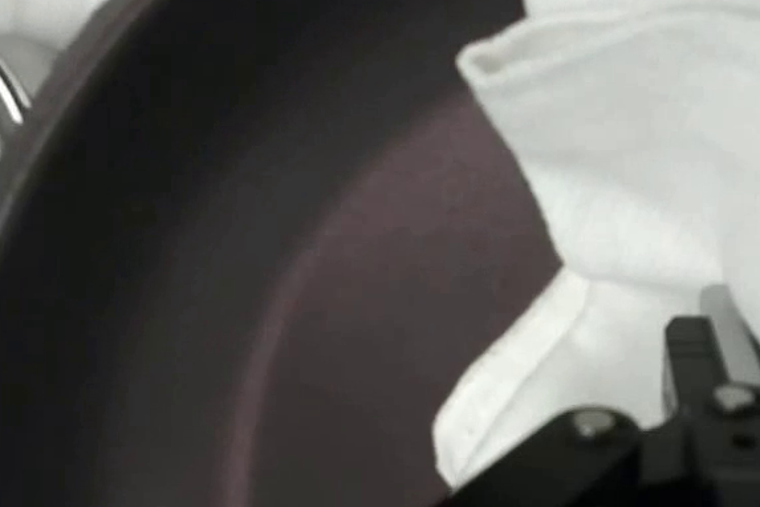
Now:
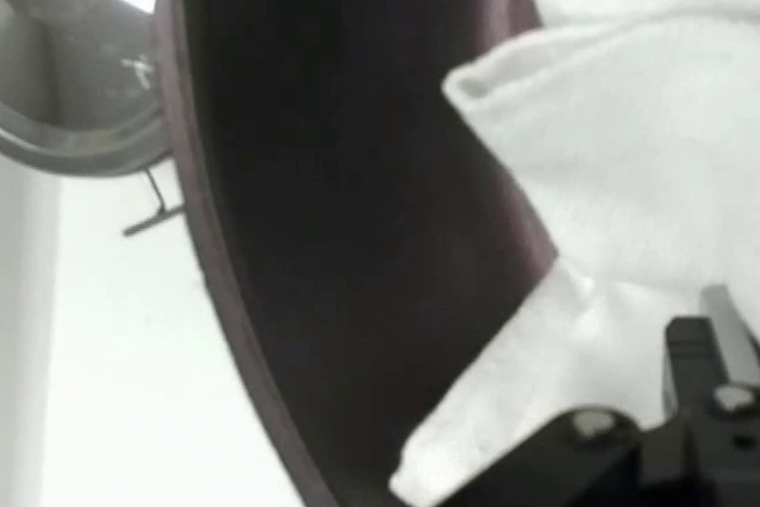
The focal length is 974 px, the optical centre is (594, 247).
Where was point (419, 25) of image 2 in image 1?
[184, 377]
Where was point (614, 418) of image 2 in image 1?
on the gripper
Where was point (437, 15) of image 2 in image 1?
[203, 371]
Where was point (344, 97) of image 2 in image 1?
[95, 430]
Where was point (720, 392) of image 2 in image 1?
on the gripper
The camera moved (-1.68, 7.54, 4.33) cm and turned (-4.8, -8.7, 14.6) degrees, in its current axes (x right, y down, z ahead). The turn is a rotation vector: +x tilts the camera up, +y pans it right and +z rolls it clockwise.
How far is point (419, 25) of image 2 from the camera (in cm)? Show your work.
Same point in image 1: (184, 377)
Lens distortion: small
Without the rotation = (184, 377) rotated by (4.8, 8.7, -14.6) degrees = (383, 366)
Disparity in y = 366 - 25 = 341 px
Pixels from centre = 366 - 247 = 119 px
Depth = (focal length × move down - pixels from centre × move ahead) / disparity = (974 × 7.54 - 119 × 4.33) / 341 = (7343.96 - 515.27) / 341 = 6828.69 / 341 = 20.0 cm
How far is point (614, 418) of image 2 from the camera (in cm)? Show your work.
Same point in image 1: it moves with the camera, so can't triangulate
Estimated depth ≈ 12.3 cm
